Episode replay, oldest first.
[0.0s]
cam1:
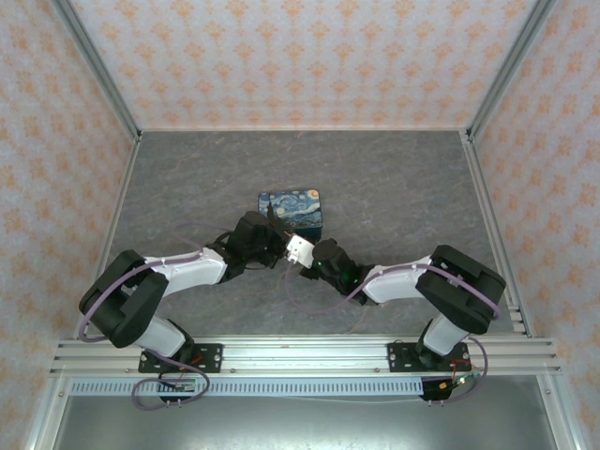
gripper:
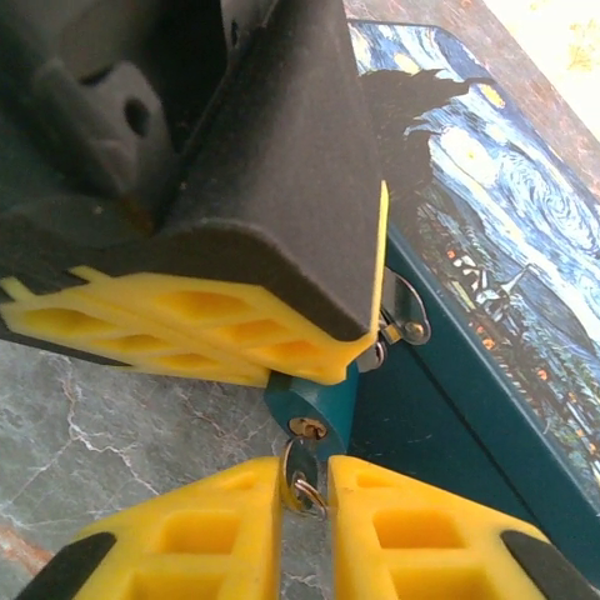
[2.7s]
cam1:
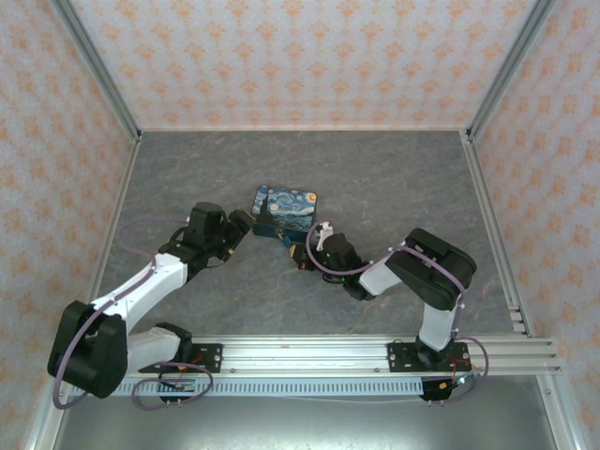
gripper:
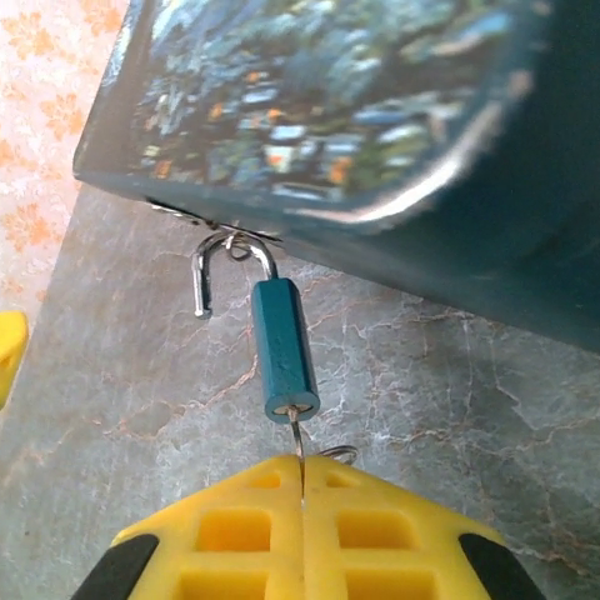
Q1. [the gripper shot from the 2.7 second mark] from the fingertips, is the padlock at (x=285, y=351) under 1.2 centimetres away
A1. No.

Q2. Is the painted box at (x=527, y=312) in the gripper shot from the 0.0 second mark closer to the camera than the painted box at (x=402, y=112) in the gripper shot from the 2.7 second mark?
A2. No.

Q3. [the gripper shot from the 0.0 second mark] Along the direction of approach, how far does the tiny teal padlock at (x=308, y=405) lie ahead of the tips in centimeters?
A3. 0.7 centimetres.

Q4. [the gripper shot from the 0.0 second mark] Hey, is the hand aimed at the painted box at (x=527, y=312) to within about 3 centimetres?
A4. No.

